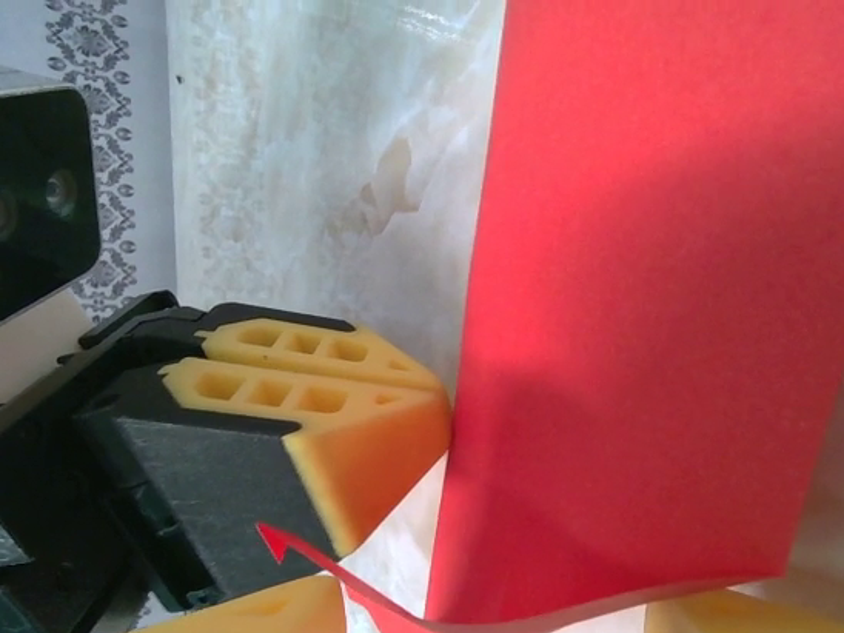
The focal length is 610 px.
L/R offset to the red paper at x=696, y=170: right by 26 mm
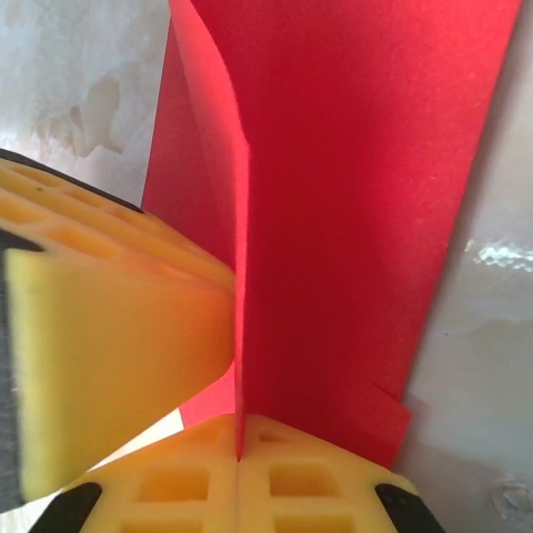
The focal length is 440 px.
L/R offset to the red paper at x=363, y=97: right by 22 mm
